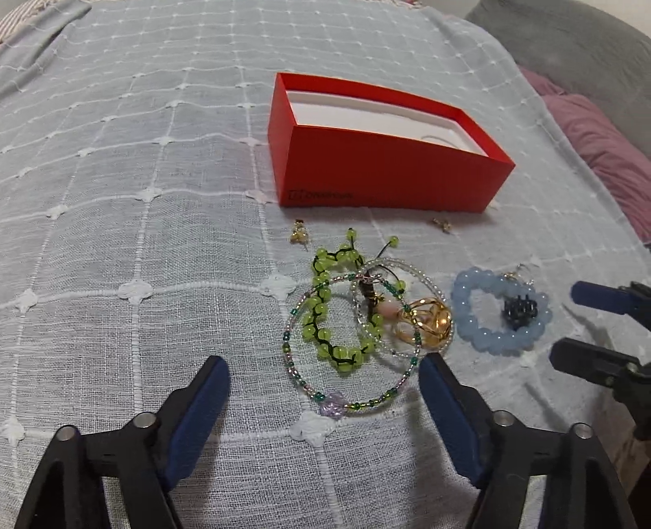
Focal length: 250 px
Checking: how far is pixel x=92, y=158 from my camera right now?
0.164 m
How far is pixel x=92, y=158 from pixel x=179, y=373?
0.185 m
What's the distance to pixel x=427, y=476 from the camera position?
0.097 m
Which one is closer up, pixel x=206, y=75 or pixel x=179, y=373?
Pixel x=179, y=373
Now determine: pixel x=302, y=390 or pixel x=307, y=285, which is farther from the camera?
Pixel x=307, y=285
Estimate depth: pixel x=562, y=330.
0.149 m
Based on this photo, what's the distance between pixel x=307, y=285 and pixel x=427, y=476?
0.105 m
